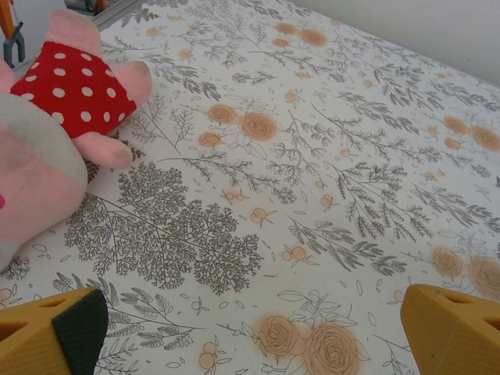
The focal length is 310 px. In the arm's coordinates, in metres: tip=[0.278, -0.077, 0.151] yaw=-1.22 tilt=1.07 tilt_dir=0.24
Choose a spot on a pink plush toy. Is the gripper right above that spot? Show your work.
Pink plush toy: pixel (59, 111)
Where the gripper would land: (212, 357)
Error right in the picture ≈ -0.127 m
Error up in the picture ≈ 0.150 m
Picture right, in the arm's axes = (cos(yaw), sin(yaw)) = (cos(-1.22), sin(-1.22)) = (0.344, -0.939)
Picture up, in the arm's axes = (-sin(yaw), cos(yaw)) = (0.939, 0.344)
Move = error right · picture right + error up · picture up = -0.127 · (0.344, -0.939) + 0.150 · (0.939, 0.344) = (0.097, 0.171) m
Target = tip + move = (0.278, -0.077) + (0.097, 0.171) = (0.375, 0.094) m
Length of the move = √(0.097² + 0.171²) = 0.197 m
Lined up (within 0.02 m)? 0.197 ≥ 0.02, so no
